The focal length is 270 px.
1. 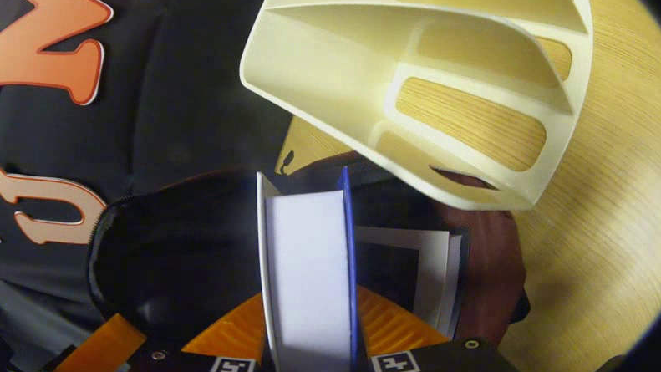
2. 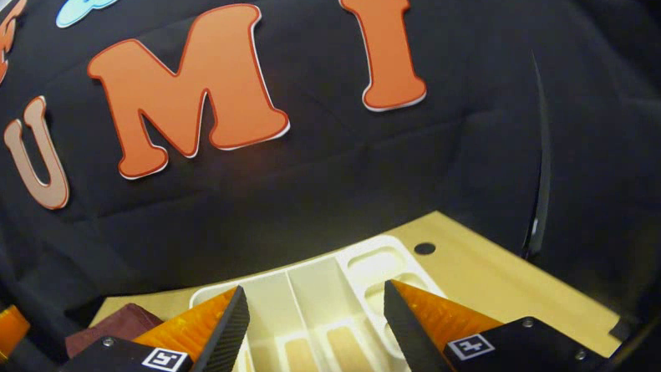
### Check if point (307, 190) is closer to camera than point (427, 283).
No

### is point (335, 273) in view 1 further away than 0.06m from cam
Yes

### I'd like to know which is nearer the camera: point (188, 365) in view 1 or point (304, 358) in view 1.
Point (188, 365) in view 1

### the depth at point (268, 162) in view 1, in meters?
0.576m

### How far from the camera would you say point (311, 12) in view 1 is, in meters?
0.181m

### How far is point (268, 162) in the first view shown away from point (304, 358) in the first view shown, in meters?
0.518m

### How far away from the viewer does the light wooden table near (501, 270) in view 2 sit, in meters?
0.486m

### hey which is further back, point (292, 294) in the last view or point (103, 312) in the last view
Point (103, 312) in the last view

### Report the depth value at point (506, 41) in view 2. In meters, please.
0.568m

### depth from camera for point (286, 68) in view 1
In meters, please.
0.223m

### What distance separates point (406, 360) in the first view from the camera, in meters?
0.068m

